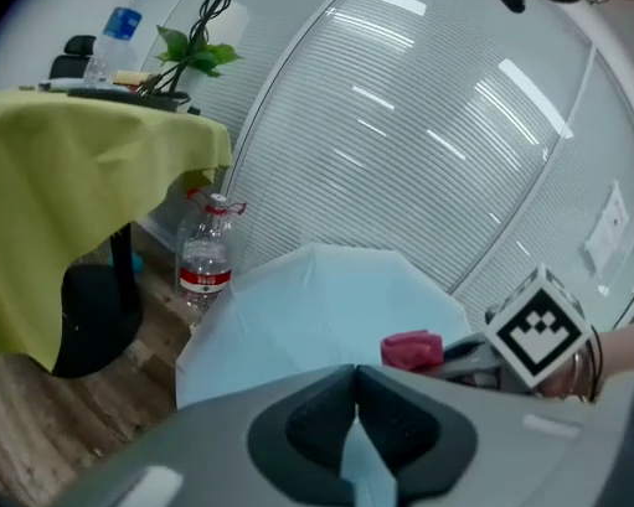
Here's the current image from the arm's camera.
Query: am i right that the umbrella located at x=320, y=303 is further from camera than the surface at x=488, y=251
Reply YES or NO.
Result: NO
